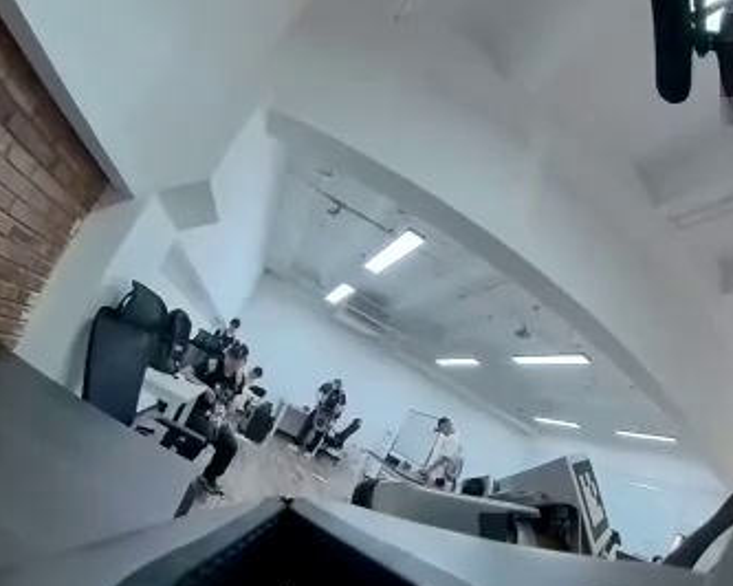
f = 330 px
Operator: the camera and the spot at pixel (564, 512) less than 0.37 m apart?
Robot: yep
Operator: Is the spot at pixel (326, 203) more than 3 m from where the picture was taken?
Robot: yep
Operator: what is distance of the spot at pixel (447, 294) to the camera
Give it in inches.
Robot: The spot at pixel (447, 294) is at a depth of 182.2 in.
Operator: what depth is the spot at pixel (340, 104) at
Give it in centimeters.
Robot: The spot at pixel (340, 104) sits 154.6 cm from the camera.
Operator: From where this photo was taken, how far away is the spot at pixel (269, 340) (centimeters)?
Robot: The range from the camera to the spot at pixel (269, 340) is 469.1 cm.
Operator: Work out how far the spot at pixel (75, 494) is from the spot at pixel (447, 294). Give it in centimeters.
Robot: Between the spot at pixel (75, 494) and the spot at pixel (447, 294), the distance is 458.2 cm.
